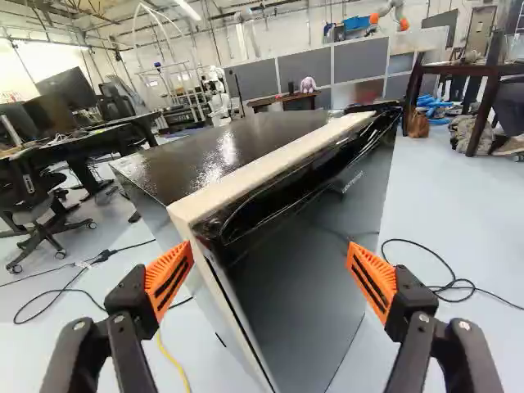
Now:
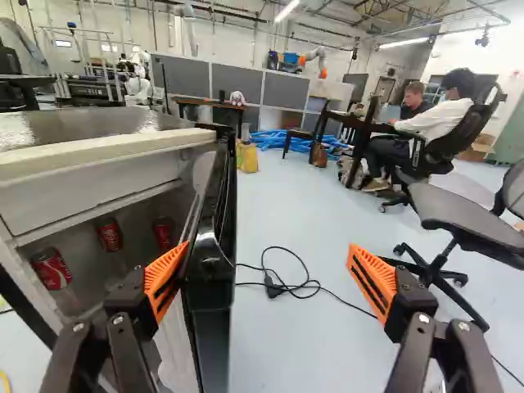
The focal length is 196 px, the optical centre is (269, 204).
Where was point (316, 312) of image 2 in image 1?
[479, 320]
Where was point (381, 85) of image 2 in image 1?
[477, 18]
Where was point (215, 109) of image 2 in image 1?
[286, 103]
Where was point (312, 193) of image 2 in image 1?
[420, 170]
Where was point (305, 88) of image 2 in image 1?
[385, 48]
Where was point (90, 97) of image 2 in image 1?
[181, 123]
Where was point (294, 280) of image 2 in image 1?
[435, 279]
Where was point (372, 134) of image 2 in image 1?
[501, 79]
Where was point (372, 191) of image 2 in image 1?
[508, 155]
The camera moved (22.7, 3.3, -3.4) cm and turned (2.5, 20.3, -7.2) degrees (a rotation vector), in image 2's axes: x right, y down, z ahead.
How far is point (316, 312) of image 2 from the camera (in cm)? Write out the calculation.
Match in image 1: (479, 320)
Lens distortion: too large to triangulate
Estimated depth: about 98.1 cm
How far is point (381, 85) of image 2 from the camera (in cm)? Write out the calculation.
Match in image 1: (477, 18)
Lens distortion: too large to triangulate
Estimated depth: about 631.9 cm
